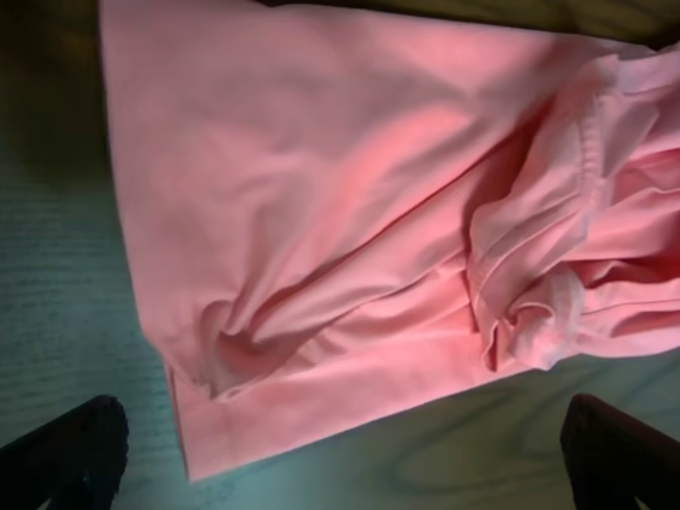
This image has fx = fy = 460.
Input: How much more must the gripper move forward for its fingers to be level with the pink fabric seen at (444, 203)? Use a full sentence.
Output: Ignoring sideways offset, the pink fabric seen at (444, 203) is ahead of the fingertips along the gripper's pointing direction by 12.3 cm.
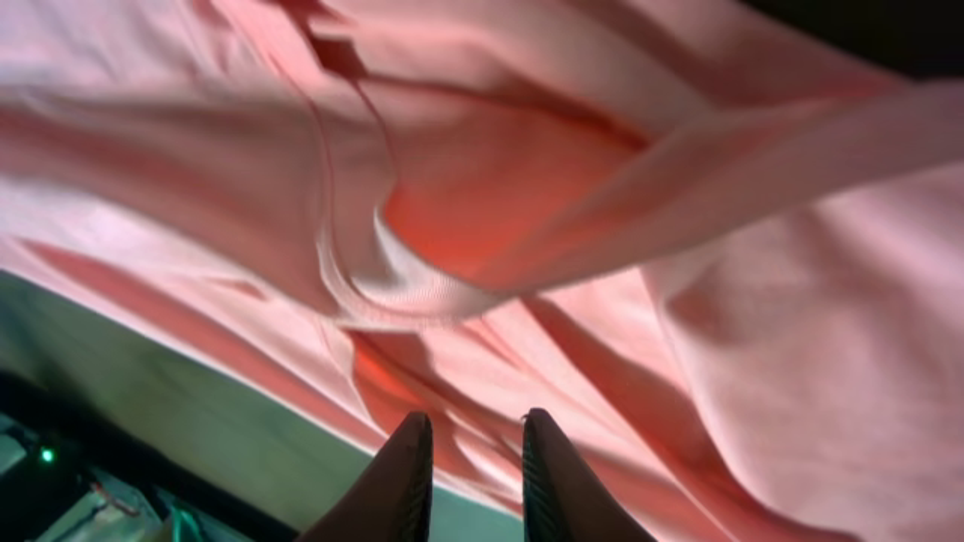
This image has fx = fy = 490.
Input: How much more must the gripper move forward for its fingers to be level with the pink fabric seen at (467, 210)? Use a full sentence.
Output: Ignoring sideways offset, the pink fabric seen at (467, 210) is ahead of the fingertips along the gripper's pointing direction by 5.0 cm.
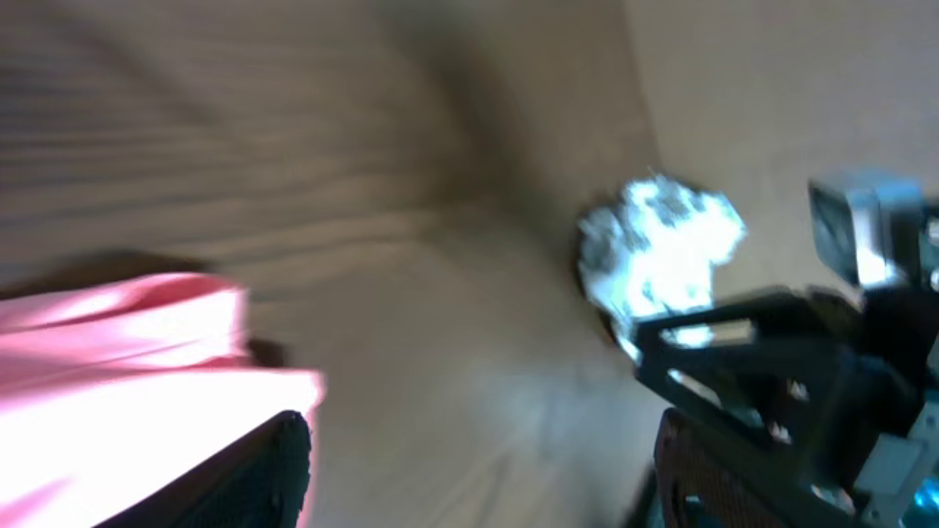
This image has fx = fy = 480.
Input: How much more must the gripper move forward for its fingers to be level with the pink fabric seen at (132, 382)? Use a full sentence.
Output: Ignoring sideways offset, the pink fabric seen at (132, 382) is ahead of the fingertips along the gripper's pointing direction by 6.4 cm.
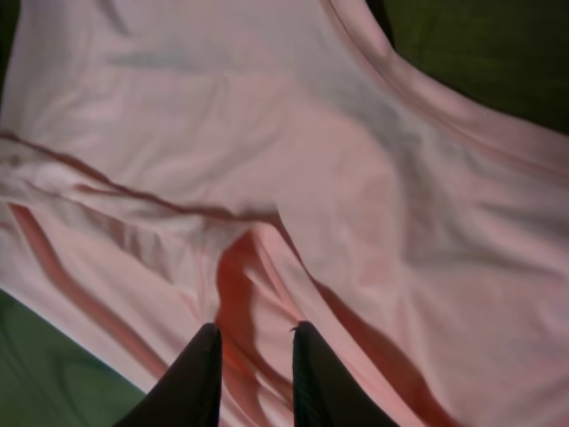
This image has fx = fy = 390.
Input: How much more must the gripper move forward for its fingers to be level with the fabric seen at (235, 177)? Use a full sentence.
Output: Ignoring sideways offset, the fabric seen at (235, 177) is ahead of the fingertips along the gripper's pointing direction by 17.2 cm.
